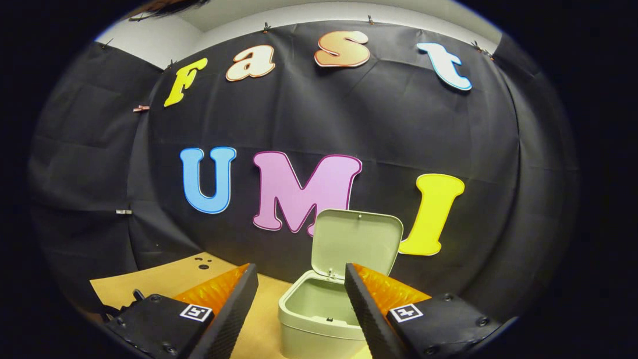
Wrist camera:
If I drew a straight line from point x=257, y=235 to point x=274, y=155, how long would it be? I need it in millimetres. My estimate is 336 mm.
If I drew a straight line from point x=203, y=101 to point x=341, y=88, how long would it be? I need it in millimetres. My estimate is 548 mm.
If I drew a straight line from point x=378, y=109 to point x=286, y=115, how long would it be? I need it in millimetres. My estimate is 287 mm.
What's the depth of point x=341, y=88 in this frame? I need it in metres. 0.517 m.
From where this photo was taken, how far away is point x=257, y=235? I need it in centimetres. Roughly 63.7 cm.
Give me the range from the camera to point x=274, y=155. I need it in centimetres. About 57.7 cm from the camera.
